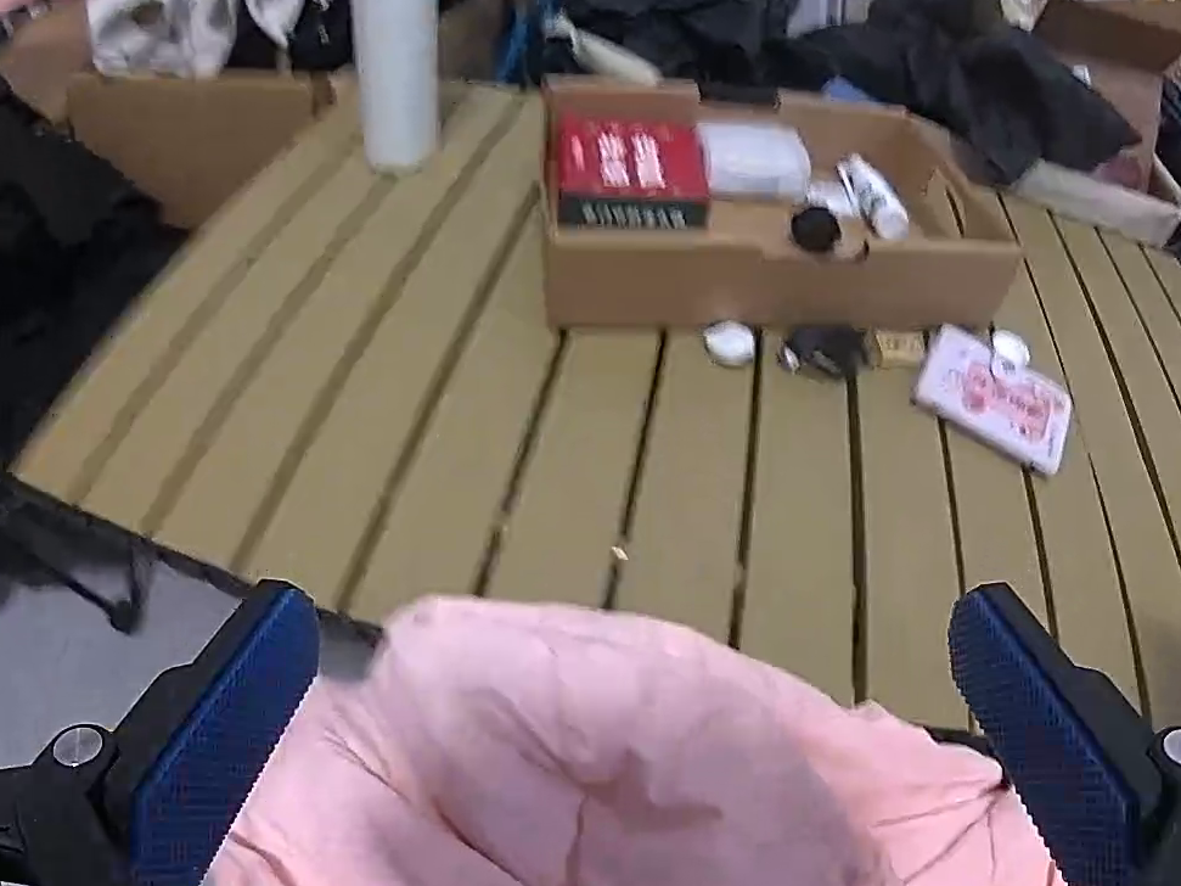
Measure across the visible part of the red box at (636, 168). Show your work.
Actual size ≈ 11.4 cm
Endpoints: (549, 167), (707, 169)
Size in the image = √((707 − 549)² + (169 − 167)²) = 158 px
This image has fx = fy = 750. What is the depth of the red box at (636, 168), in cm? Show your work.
Distance = focal length × actual size / size in the image = 750 × 11.4 / 158 = 54.1 cm
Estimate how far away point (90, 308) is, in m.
0.63
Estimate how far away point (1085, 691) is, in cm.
7.2
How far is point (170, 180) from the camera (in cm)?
73.3
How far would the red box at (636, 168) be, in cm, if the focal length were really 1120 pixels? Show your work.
Distance = focal length × actual size / size in the image = 1120 × 11.4 / 158 = 80.8 cm
